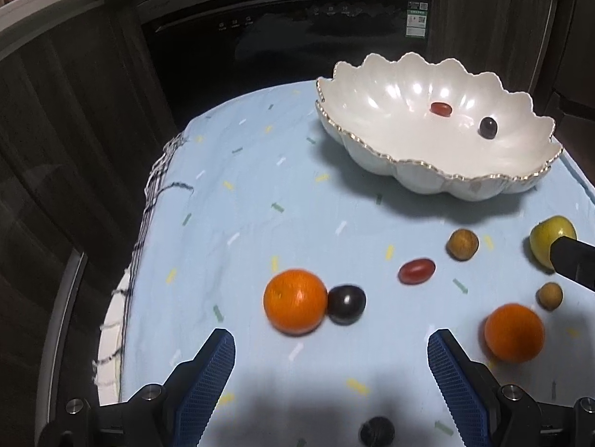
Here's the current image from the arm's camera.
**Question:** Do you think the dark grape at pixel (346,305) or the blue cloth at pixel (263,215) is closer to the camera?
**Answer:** The dark grape.

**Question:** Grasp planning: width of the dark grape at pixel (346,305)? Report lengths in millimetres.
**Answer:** Around 26 mm.

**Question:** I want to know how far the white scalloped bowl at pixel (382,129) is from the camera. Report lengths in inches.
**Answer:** Around 13.4 in.

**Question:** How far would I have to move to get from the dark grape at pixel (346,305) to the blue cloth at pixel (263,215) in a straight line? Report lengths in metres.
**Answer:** Around 0.126 m.

